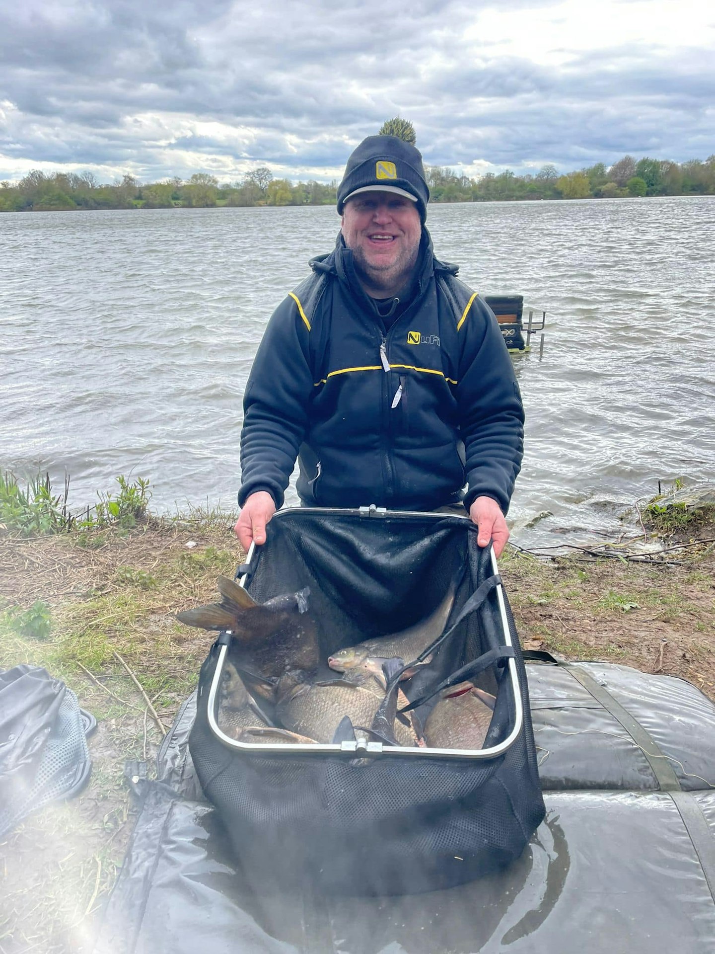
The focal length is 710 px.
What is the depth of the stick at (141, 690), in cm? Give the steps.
Edges: (115, 651), (165, 733)
Physical span ≈ 37.2 cm
Span in pixels = sqrt((165 - 115)^2 + (733 - 651)^2) = 96 px
Depth = focal length * physical span / span in pixels = 710 * 37.2 / 96 = 275.1 cm
